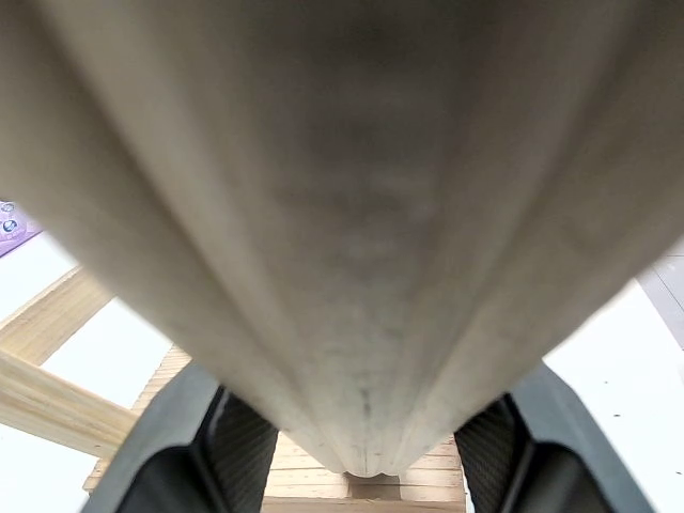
Is the spot at (140,356) less than 28 inches from the camera? Answer: yep
For the spot at (616,295) and the spot at (29,329), whose distance to the camera is larger? Answer: the spot at (29,329)
What depth does the camera see the spot at (77,45) at? Use inches. Answer: 1.2 inches
